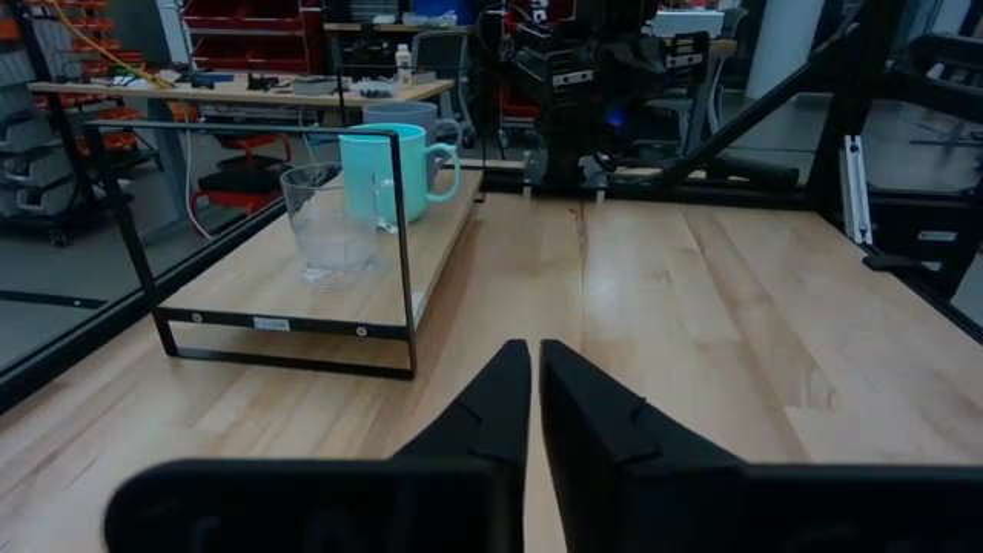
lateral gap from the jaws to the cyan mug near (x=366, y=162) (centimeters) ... 13.4 to the left
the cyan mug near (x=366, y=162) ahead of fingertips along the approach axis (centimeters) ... 38.5
